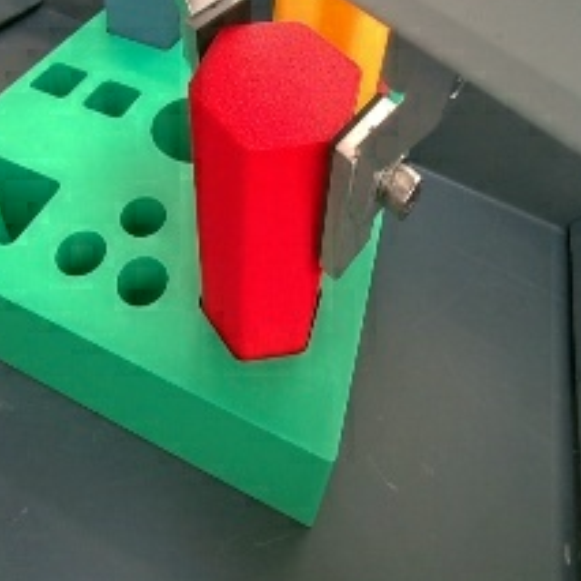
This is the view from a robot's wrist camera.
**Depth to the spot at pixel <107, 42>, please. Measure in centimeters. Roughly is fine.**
29 cm

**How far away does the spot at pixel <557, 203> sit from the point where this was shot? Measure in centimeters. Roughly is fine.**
31 cm

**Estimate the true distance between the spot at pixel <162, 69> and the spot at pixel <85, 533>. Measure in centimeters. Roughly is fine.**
22 cm

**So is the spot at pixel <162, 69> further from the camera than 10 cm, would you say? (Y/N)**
Y

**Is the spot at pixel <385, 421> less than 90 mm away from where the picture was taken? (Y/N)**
N

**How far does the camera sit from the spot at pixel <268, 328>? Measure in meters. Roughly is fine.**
0.16 m

